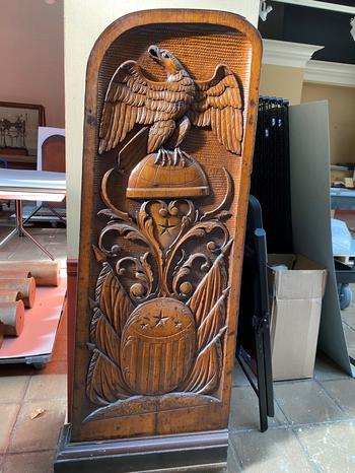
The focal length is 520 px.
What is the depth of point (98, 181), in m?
1.752
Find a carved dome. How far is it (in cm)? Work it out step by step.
Pixel: (166, 180)
Endpoints: (128, 181), (206, 179)
Size in pixels = √((206 - 128)² + (181 - 179)²) = 78 px
Physical size ≈ 26.9 cm
Depth = focal length · physical size / size in pixels = 520 · 26.9 / 78 = 179.3 cm
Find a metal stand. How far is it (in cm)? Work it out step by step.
Pixel: (257, 316)
Endpoints: (251, 196), (261, 429)
Size in pixels = √((261 - 251)² + (429 - 196)²) = 233 px
Physical size ≈ 102.9 cm
Depth = focal length · physical size / size in pixels = 520 · 102.9 / 233 = 229.6 cm
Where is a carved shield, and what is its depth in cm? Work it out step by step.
Pixel: (157, 346)
Endpoints: (144, 393), (171, 298)
Size in pixels = √((171 - 144)² + (393 - 298)²) = 99 px
Physical size ≈ 36.5 cm
Depth = focal length · physical size / size in pixels = 520 · 36.5 / 99 = 191.7 cm
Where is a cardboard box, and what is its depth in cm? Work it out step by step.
Pixel: (294, 314)
Endpoints: (292, 379), (296, 255)
Size in pixels = √((296 - 292)² + (379 - 255)²) = 124 px
Physical size ≈ 62.3 cm
Depth = focal length · physical size / size in pixels = 520 · 62.3 / 124 = 261.3 cm
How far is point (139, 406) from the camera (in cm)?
197.3
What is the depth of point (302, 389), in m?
2.663
